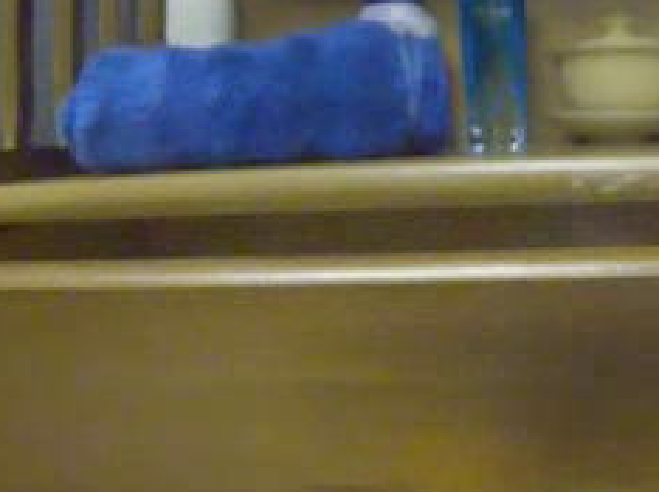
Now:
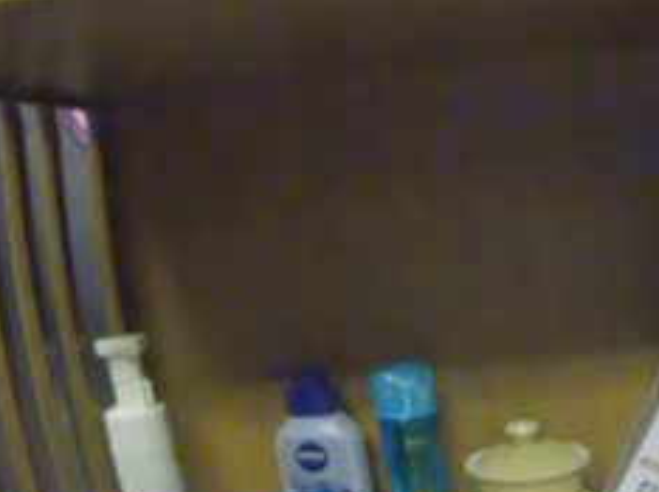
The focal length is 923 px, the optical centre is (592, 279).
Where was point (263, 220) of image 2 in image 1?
out of view
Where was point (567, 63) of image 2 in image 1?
out of view
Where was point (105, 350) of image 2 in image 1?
out of view
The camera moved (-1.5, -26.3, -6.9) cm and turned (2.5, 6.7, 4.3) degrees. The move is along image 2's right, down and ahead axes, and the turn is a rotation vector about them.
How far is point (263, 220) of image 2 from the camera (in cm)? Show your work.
Same point in image 1: out of view, so can't triangulate
Depth by eye: about 62.9 cm
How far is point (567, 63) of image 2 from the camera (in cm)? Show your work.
Same point in image 1: out of view, so can't triangulate
Depth by eye: about 64.6 cm
